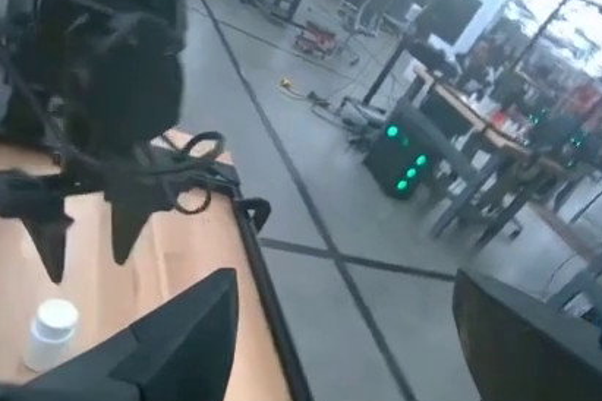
Query: What's the minimum gripper opening that fits around the white cap at (x=56, y=313)? In cm, please. Round it. Leave out the unit.
Result: 4
Query: What's the distance from my viewpoint to the white cap at (x=56, y=313)? In cm, please. Round it. Leave out the unit.
Result: 46
